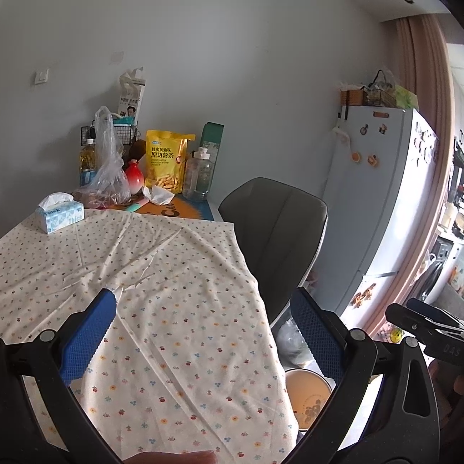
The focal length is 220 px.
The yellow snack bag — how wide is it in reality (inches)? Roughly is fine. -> Something like 7 inches.
